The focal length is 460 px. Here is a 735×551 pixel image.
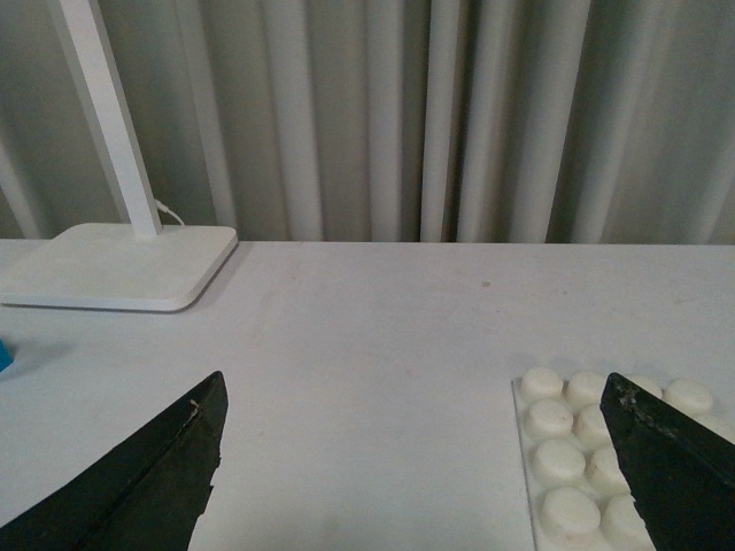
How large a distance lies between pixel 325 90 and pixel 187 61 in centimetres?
15.0

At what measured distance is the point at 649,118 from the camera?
51.0cm

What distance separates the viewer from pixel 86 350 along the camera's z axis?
0.374m

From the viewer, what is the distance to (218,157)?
541 millimetres

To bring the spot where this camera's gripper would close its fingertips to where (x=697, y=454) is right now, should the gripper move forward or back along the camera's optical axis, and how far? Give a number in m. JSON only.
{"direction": "back", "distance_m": 0.027}

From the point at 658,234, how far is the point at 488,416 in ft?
1.397

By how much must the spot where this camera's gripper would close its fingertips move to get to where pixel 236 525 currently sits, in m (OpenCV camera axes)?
(-0.081, 0.112, 0.149)

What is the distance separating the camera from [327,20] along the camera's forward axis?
1.563 ft

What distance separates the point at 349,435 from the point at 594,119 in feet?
1.445

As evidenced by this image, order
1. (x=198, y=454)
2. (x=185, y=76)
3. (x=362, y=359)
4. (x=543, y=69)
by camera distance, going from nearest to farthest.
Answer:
(x=198, y=454), (x=362, y=359), (x=543, y=69), (x=185, y=76)

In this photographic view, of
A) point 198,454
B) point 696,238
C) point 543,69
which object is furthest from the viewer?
point 696,238

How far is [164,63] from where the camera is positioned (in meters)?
0.511

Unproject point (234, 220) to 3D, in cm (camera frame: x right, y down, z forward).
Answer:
(-17.1, -7.7, 58.8)

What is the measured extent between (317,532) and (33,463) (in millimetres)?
181

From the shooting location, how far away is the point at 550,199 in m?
0.532

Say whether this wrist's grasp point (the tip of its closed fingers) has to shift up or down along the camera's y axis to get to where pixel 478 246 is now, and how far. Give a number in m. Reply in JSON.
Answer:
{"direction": "up", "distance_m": 0.062}

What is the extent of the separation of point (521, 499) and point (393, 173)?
1.244ft

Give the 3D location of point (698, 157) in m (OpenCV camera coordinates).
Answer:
(0.384, -0.143, 0.526)

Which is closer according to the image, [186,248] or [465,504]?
[465,504]

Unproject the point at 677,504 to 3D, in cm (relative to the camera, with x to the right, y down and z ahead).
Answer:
(5.3, 3.9, 7.8)

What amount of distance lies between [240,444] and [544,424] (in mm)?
199

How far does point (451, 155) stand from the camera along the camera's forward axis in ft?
1.747

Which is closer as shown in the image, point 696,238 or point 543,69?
point 543,69

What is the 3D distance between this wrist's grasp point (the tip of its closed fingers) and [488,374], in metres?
0.266

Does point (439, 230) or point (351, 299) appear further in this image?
point (439, 230)

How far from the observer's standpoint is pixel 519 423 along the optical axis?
30.6 centimetres

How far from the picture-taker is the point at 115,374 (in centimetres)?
34.9
